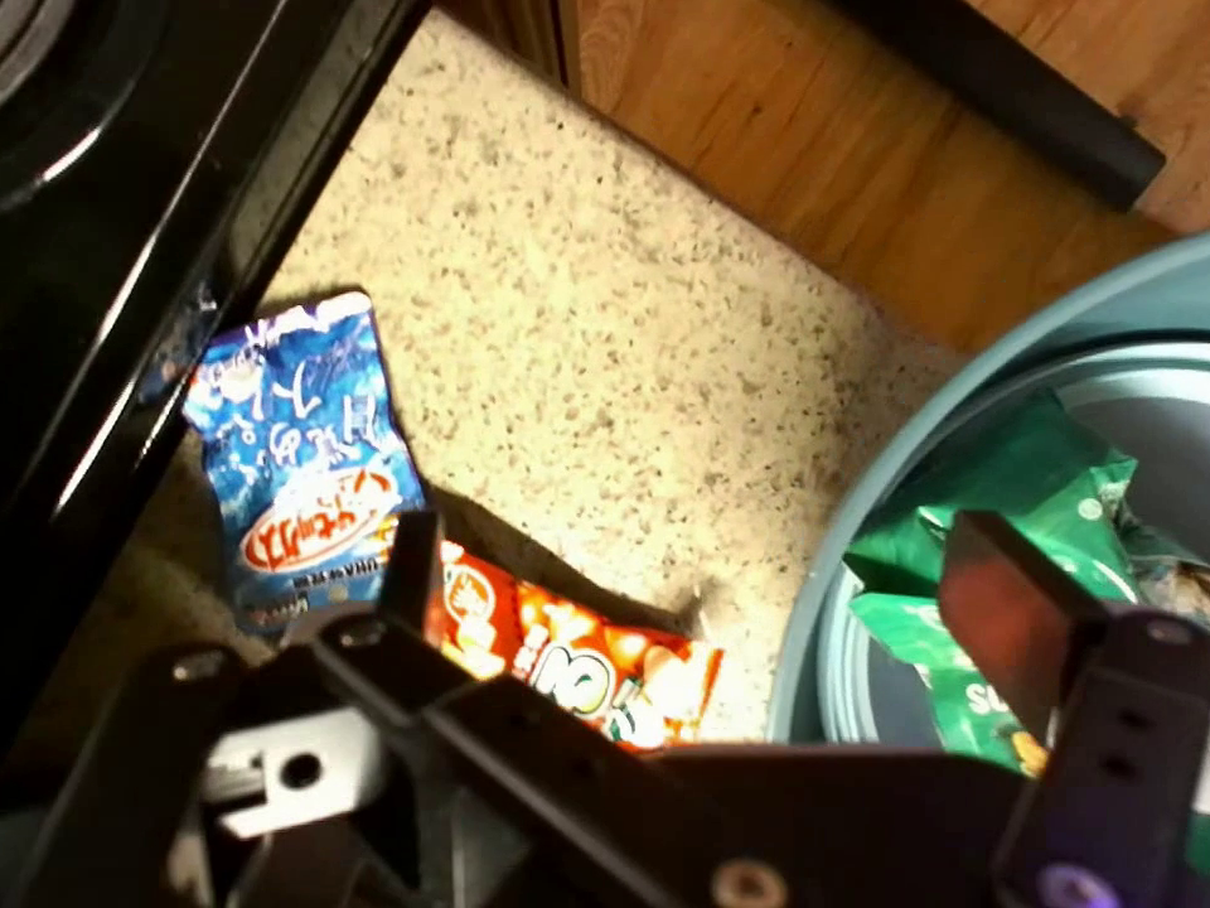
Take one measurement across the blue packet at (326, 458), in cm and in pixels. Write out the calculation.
Actual size ≈ 7.7 cm
Endpoints: (214, 490), (402, 437)
Apparent size = √((402 - 214)² + (490 - 437)²) = 195 px
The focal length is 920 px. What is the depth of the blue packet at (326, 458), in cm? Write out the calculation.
Distance from the camera = focal length × actual size / apparent size = 920 × 7.7 / 195 = 36.3 cm
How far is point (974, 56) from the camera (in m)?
1.027
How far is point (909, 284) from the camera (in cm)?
114.3
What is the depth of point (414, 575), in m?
0.133
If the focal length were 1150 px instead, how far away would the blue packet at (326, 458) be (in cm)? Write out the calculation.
Distance from the camera = focal length × actual size / apparent size = 1150 × 7.7 / 195 = 45.4 cm
